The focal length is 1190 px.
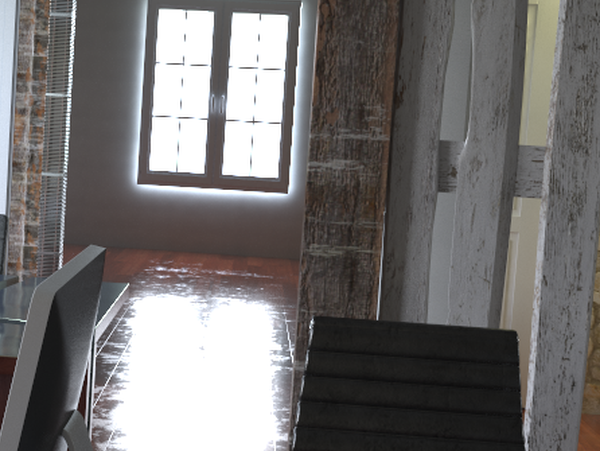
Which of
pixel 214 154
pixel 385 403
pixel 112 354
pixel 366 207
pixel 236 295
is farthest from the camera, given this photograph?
pixel 214 154

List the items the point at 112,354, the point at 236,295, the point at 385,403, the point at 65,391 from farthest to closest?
the point at 236,295, the point at 112,354, the point at 385,403, the point at 65,391

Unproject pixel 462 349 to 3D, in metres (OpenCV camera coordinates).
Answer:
(0.32, 0.25, 2.46)

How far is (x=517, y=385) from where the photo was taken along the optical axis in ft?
8.09

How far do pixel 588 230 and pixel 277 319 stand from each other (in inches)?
234

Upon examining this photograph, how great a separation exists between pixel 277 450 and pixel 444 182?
2677mm

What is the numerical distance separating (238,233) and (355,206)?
984cm

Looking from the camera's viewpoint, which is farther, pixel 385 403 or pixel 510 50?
pixel 510 50

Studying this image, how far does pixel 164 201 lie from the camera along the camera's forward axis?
12479 millimetres

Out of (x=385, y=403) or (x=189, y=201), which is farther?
(x=189, y=201)

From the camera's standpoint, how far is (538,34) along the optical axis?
623 centimetres

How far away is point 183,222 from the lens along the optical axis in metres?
12.5

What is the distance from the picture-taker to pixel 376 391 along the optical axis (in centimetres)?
245

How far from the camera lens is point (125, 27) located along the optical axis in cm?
1230

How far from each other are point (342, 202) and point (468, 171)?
298mm

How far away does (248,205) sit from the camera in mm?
12517

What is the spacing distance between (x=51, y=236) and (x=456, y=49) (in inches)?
132

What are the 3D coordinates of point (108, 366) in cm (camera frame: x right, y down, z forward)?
(-107, 79, 659)

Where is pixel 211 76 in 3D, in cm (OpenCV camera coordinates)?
(-91, -154, 1227)

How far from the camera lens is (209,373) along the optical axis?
6.63 metres

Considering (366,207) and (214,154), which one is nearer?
(366,207)

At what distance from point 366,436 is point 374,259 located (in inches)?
18.2
